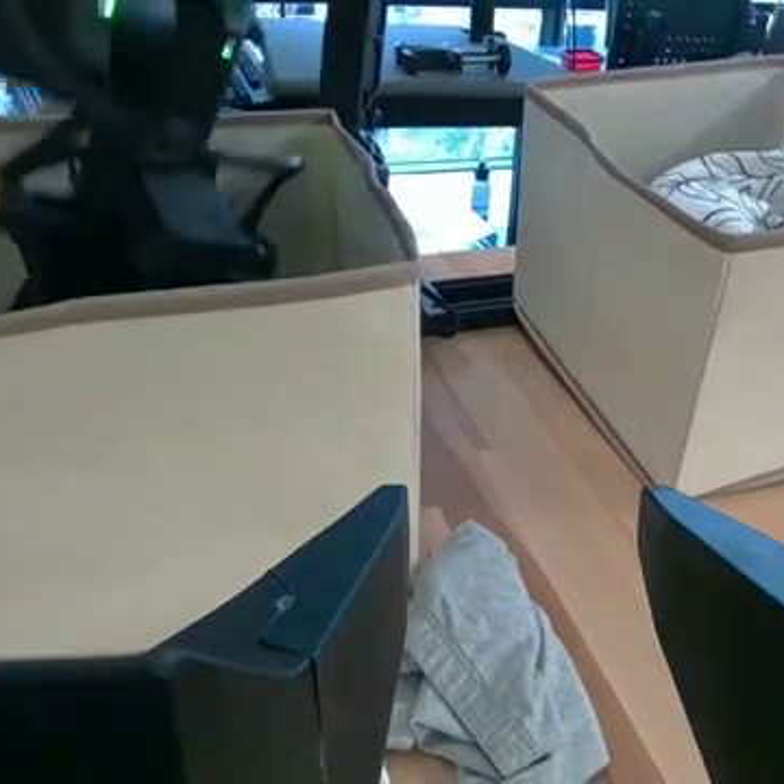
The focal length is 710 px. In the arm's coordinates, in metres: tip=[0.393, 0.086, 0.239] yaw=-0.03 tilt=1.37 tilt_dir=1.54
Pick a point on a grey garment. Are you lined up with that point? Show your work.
Grey garment: pixel (491, 663)
Spot straight below the gripper: below the picture
Error right in the picture ≈ 0.007 m
Error up in the picture ≈ 0.145 m
Picture right, in the arm's axes = (cos(yaw), sin(yaw)) = (cos(-0.03), sin(-0.03)) = (1.000, -0.030)
Picture up, in the arm's axes = (-sin(yaw), cos(yaw)) = (0.030, 1.000)
Move = error right × picture right + error up × picture up = 0.007 × (1.000, -0.030) + 0.145 × (0.030, 1.000) = (0.011, 0.145) m
Goal = tip + move = (0.393, 0.086) + (0.011, 0.145) = (0.404, 0.231) m
Length of the move = √(0.011² + 0.145²) = 0.145 m
Lined up (within 0.02 m)? 0.145 ≥ 0.02, so no
